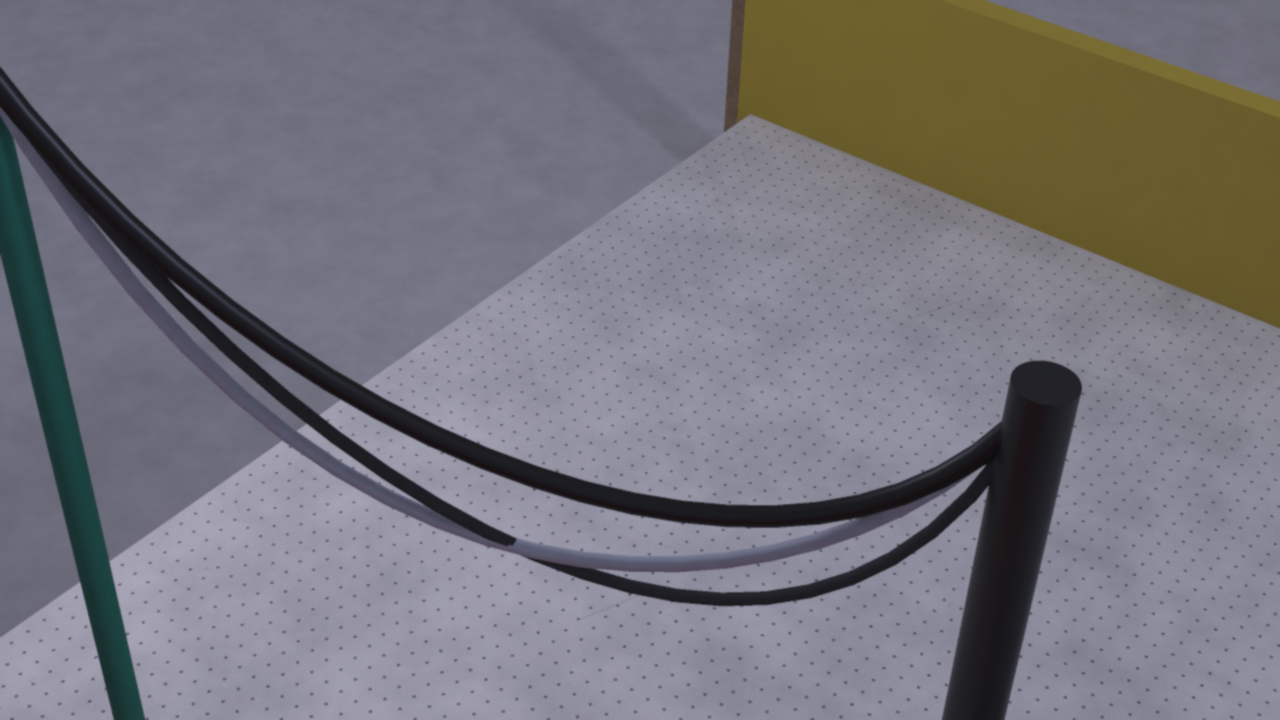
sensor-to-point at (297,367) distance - 25.6 inches
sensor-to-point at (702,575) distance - 39.8 inches
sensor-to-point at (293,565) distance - 39.7 inches
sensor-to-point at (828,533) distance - 26.1 inches
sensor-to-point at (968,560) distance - 40.4 inches
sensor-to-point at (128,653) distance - 30.6 inches
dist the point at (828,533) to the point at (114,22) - 97.0 inches
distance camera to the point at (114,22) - 112.9 inches
